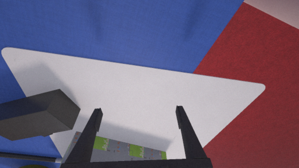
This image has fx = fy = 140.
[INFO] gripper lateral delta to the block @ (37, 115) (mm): left 105
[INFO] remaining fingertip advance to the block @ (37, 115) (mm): 10
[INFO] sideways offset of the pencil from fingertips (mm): left 230
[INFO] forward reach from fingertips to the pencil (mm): 40
